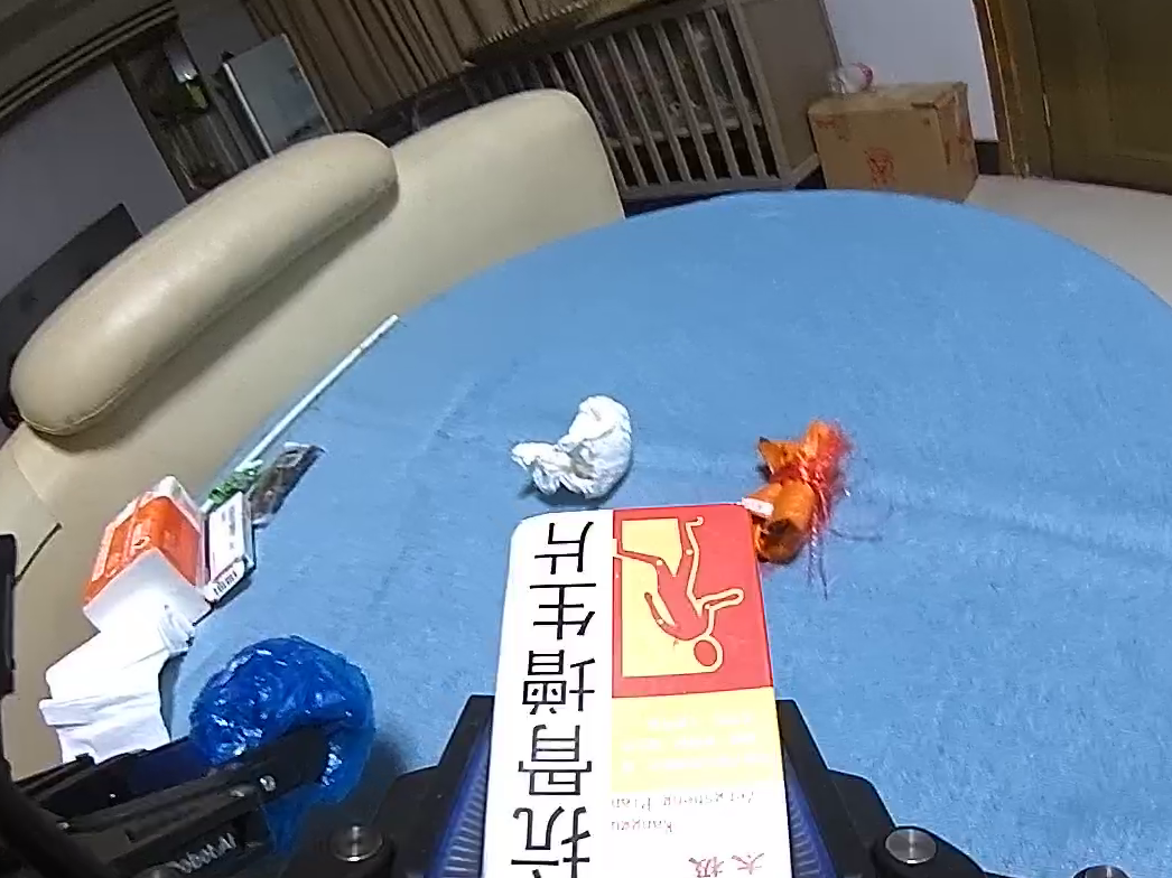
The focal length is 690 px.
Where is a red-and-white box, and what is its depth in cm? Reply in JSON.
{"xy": [633, 769], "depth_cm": 9.6}
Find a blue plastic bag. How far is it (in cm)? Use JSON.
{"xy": [285, 683], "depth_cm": 21.2}
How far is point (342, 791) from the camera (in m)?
0.218
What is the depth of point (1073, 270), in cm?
39.2
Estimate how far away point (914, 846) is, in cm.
7.2
